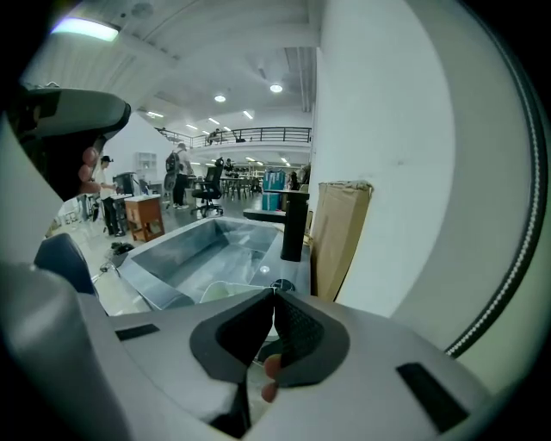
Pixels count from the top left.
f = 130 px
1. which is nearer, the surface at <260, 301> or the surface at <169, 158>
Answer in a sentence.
When the surface at <260, 301> and the surface at <169, 158> are compared by distance to the camera, the closer is the surface at <260, 301>.
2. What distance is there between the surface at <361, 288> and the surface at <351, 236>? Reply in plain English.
Straight-line distance, the surface at <361, 288> to the surface at <351, 236>: 2.5 inches.
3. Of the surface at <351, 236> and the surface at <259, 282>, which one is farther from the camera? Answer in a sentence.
Comparing the surface at <351, 236> and the surface at <259, 282>, the more distant object is the surface at <259, 282>.
